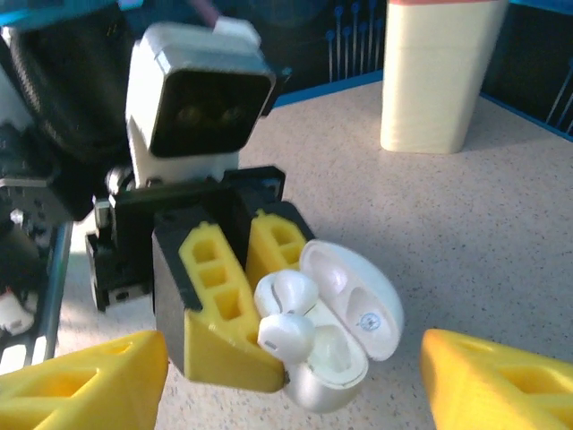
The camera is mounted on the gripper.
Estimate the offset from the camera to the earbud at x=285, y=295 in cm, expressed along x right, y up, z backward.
[-0.1, -2.5, -11.7]
